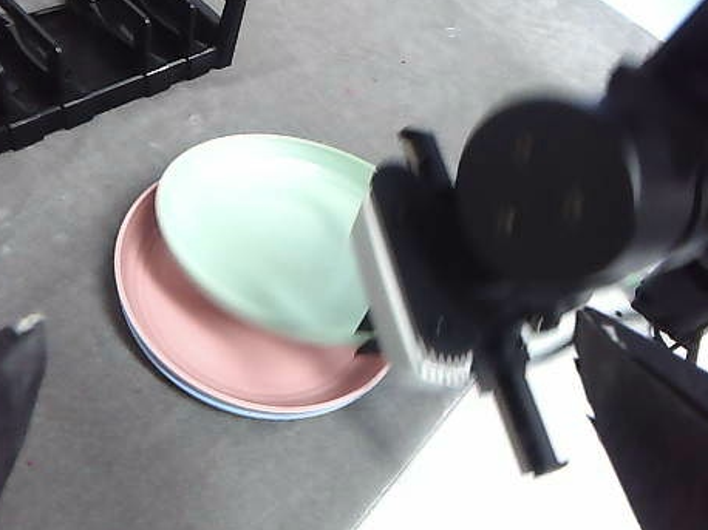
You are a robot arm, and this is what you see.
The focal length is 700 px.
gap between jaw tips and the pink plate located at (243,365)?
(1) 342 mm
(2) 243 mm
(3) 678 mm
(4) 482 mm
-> (1)
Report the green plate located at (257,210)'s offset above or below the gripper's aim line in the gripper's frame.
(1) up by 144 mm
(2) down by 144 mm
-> (2)
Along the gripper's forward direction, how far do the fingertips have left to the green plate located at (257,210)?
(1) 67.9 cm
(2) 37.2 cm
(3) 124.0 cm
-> (2)
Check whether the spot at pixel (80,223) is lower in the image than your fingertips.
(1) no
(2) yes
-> (1)
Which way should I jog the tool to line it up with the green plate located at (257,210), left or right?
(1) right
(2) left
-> (2)
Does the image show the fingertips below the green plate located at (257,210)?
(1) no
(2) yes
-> (2)
